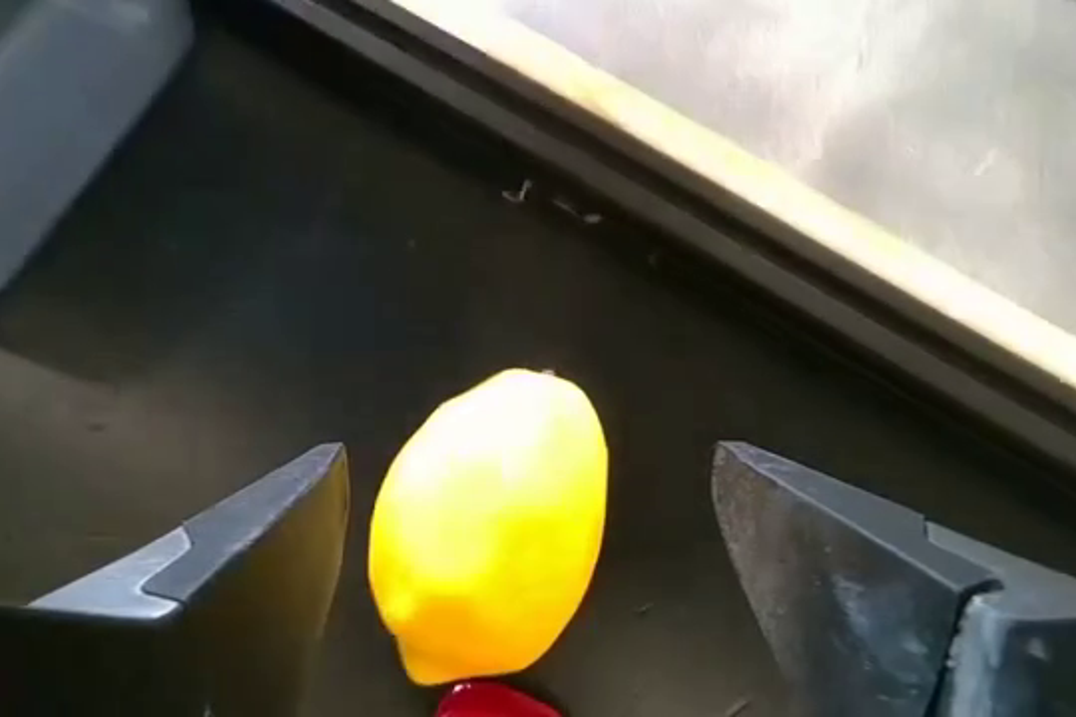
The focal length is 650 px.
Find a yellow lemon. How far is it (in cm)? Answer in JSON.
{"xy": [491, 522], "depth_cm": 12.1}
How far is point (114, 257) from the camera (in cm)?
18.1
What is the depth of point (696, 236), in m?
0.166
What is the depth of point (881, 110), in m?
0.190
